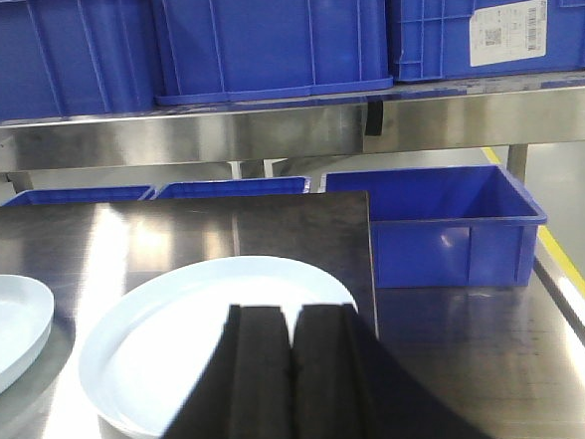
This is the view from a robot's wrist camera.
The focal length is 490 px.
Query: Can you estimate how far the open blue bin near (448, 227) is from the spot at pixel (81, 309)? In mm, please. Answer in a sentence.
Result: A string stretched from the spot at pixel (81, 309) to the open blue bin near (448, 227) would measure 873 millimetres.
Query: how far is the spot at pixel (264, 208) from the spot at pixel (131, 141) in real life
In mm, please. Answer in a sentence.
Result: The real-world distance between the spot at pixel (131, 141) and the spot at pixel (264, 208) is approximately 174 millimetres.
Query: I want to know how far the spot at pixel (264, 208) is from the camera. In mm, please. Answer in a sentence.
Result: From where the picture was taken, the spot at pixel (264, 208) is about 542 millimetres away.
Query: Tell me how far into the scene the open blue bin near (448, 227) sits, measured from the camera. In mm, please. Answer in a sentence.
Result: The open blue bin near (448, 227) appears at a camera distance of 1096 millimetres.
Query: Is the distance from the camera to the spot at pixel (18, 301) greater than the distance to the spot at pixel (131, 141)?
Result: no
